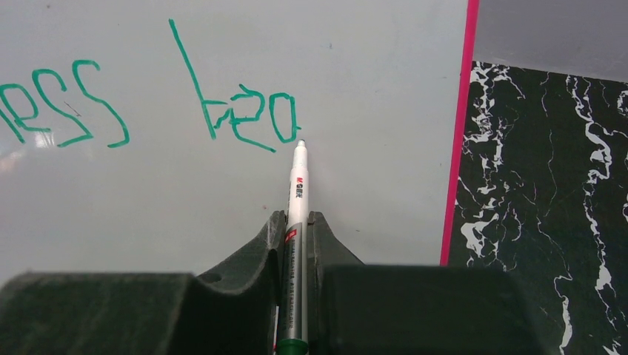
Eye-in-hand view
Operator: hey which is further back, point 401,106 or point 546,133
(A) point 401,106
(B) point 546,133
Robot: B
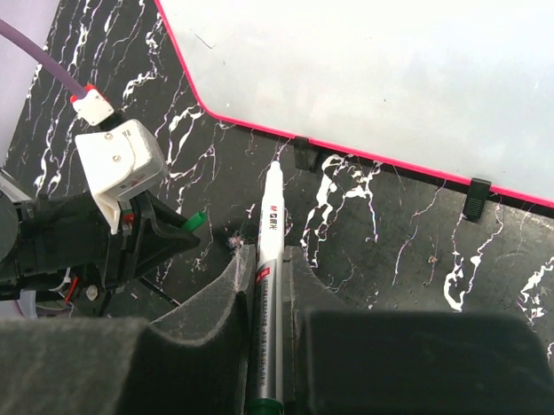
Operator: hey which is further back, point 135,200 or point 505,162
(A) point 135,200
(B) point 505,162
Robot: A
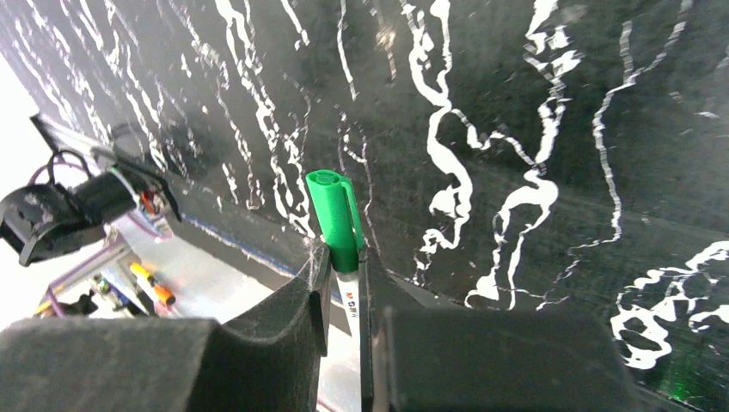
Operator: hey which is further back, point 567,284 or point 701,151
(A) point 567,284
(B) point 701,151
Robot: A
